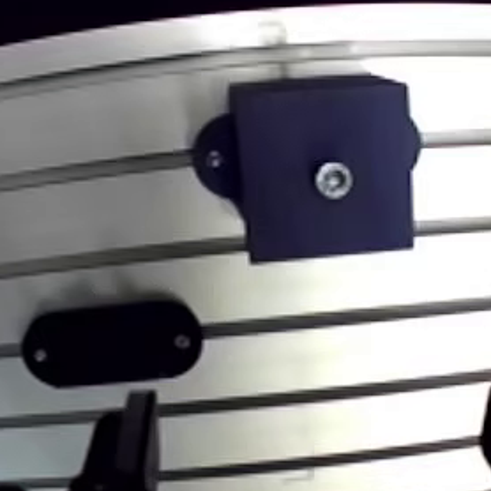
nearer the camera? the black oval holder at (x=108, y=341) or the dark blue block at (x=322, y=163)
dark blue block
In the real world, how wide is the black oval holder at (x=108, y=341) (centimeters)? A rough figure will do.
5
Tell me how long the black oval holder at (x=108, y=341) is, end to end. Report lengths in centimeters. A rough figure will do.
11
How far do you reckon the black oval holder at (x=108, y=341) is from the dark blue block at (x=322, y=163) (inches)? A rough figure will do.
6
